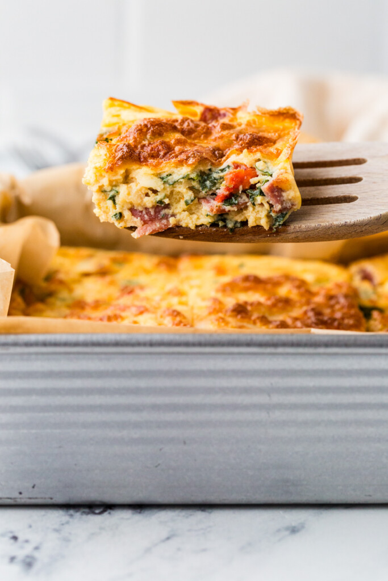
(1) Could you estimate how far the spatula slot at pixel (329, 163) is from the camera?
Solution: About 14 in
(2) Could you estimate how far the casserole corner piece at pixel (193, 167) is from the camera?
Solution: About 12 in
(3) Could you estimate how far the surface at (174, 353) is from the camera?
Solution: About 11 in
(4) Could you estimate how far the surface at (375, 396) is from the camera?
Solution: About 11 in
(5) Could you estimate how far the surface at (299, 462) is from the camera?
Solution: About 11 in
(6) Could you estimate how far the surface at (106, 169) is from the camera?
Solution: About 12 in
